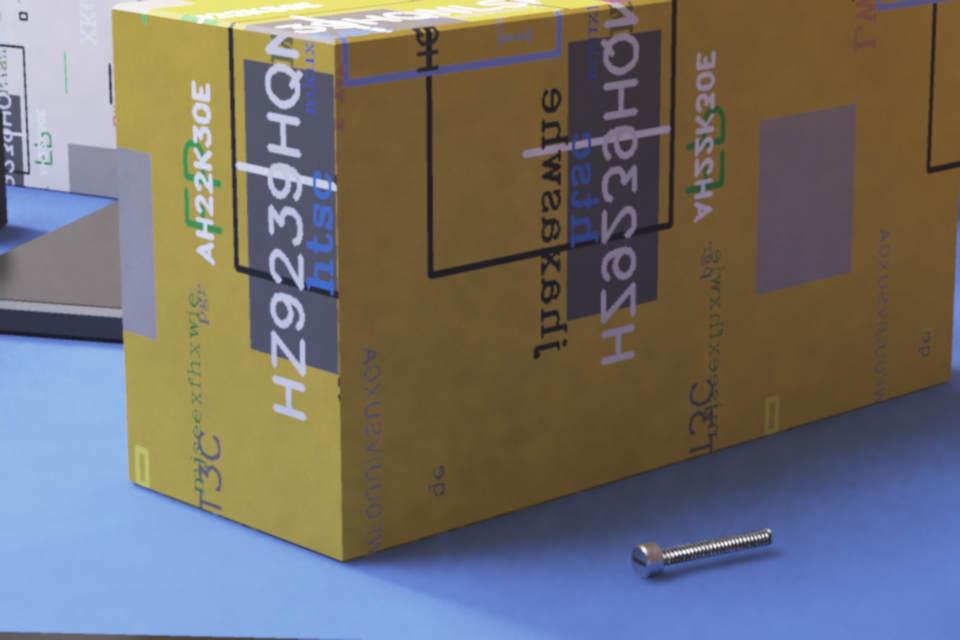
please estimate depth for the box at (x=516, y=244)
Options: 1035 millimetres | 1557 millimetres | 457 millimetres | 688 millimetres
457 millimetres

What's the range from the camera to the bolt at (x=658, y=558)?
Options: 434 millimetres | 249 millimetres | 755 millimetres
434 millimetres

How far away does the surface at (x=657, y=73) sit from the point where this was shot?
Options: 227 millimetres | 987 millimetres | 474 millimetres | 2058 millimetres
474 millimetres

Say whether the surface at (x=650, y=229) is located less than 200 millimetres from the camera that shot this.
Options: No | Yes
No

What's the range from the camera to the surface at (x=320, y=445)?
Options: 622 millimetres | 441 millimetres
441 millimetres

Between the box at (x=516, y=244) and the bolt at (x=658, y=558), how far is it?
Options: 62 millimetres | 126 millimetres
62 millimetres

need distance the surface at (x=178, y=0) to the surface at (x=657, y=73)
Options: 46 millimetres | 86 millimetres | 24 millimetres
86 millimetres

